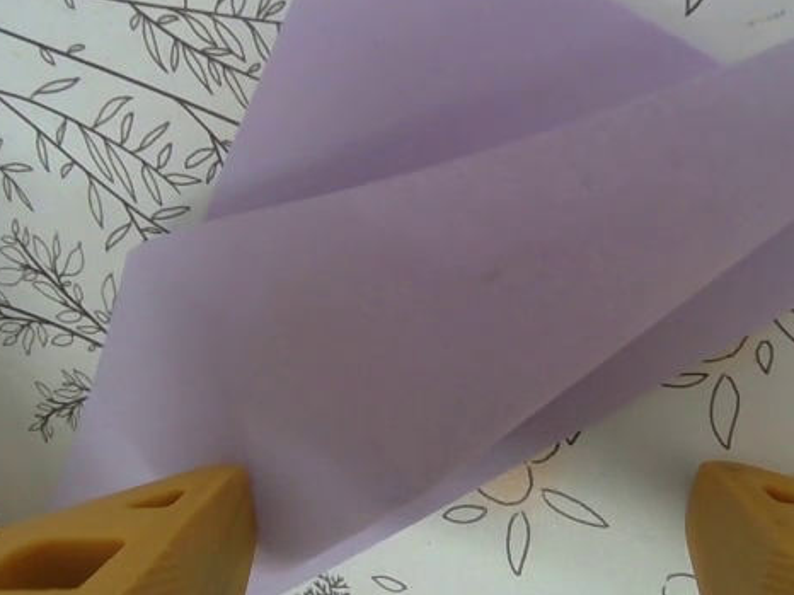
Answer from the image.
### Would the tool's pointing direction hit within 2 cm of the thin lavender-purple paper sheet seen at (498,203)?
Nope.

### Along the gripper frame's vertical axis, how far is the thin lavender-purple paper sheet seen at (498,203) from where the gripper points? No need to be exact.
Up by 4 cm.

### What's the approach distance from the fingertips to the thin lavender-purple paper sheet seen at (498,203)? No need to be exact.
Roughly 1 cm.

